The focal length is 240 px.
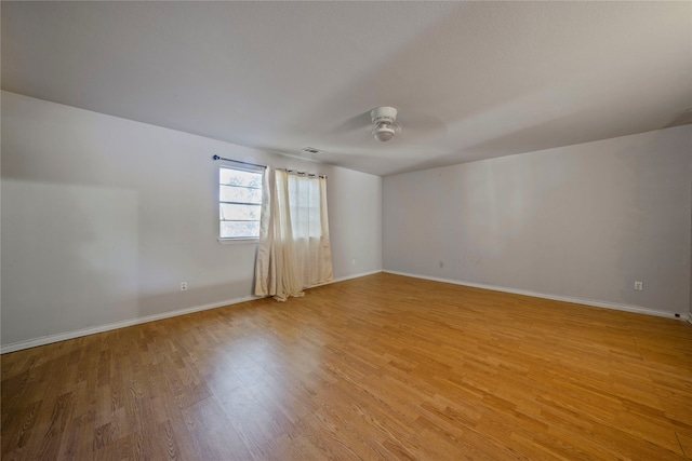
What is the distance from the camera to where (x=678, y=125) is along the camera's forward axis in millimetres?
2816

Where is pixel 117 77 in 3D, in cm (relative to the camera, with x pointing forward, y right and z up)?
(189, -183, 123)

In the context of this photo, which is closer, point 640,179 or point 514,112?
point 514,112

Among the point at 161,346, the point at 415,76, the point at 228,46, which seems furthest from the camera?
the point at 161,346

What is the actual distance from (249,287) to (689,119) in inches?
230

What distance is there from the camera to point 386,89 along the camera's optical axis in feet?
6.57

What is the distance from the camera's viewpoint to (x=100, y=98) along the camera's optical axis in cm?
222

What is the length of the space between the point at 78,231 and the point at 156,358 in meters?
1.62

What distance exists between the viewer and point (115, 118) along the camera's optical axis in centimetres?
261

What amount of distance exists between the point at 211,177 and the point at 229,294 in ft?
5.56

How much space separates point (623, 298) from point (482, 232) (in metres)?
1.90

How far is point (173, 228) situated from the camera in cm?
299

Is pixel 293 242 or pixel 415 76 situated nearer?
pixel 415 76

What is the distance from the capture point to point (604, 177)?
328 centimetres

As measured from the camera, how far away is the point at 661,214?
2.95 m

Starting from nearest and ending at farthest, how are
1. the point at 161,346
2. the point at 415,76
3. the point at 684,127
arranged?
1. the point at 415,76
2. the point at 161,346
3. the point at 684,127

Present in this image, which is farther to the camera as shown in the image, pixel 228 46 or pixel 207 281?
pixel 207 281

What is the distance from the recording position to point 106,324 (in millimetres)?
2574

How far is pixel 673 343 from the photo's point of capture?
2.27 metres

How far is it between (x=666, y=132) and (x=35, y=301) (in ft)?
23.6

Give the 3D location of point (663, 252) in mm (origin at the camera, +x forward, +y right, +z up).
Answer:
(2945, 3959, -270)

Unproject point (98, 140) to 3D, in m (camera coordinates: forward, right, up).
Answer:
(2.53, -2.65, 0.96)

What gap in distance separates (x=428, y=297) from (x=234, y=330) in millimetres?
2830
